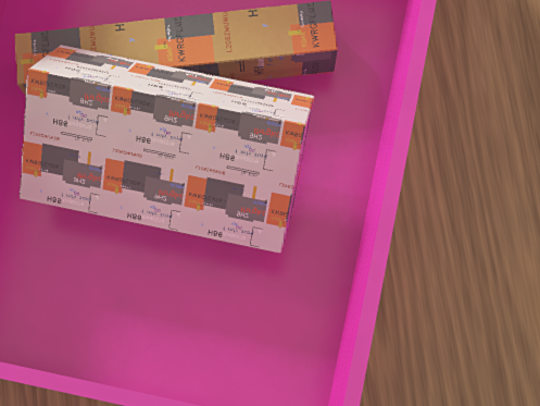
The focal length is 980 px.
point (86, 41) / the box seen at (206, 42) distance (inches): 3.2
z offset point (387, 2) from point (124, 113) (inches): 4.5
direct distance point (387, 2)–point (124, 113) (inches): 8.9
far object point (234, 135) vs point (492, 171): point (492, 171)
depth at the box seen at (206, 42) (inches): 26.0
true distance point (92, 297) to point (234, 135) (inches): 6.3
